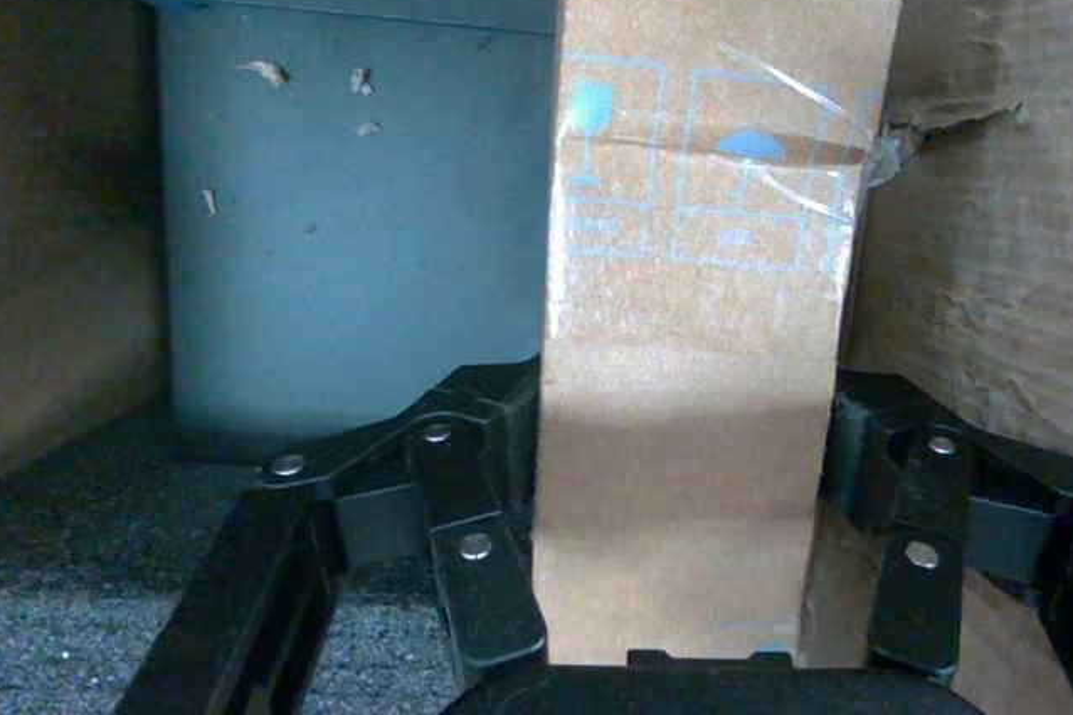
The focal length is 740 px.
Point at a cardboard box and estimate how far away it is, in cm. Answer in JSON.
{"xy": [727, 0], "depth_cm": 11.2}
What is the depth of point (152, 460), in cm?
28.7
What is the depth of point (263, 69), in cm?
27.4
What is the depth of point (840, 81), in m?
0.116
